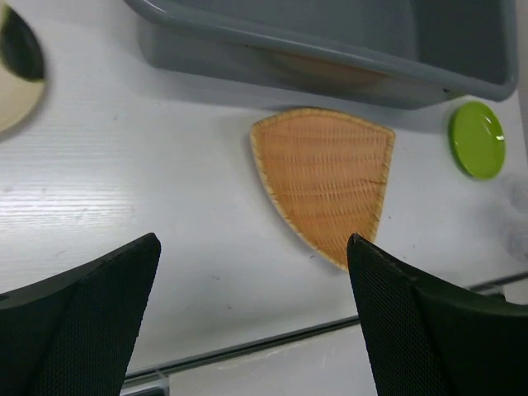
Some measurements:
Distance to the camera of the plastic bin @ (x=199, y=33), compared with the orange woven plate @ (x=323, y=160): closer.
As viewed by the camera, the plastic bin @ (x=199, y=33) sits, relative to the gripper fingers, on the left.
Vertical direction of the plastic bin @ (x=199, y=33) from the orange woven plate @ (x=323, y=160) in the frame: up
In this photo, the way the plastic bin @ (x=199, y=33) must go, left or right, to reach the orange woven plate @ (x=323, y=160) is right.
